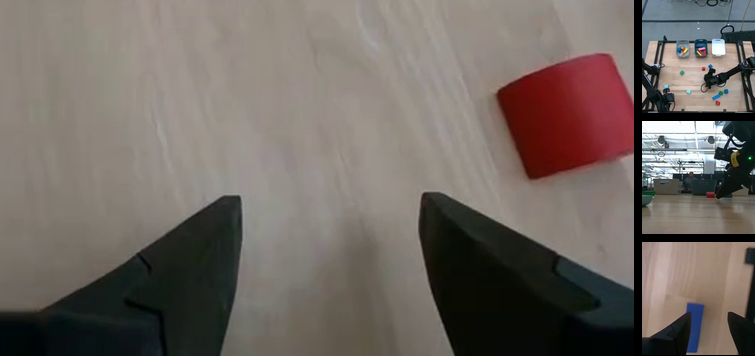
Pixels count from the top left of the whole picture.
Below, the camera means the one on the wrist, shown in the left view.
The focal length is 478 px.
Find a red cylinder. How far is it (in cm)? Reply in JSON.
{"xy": [573, 115], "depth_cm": 13.2}
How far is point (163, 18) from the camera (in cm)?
12.7
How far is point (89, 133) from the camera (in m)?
0.112
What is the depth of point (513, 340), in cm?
7.0
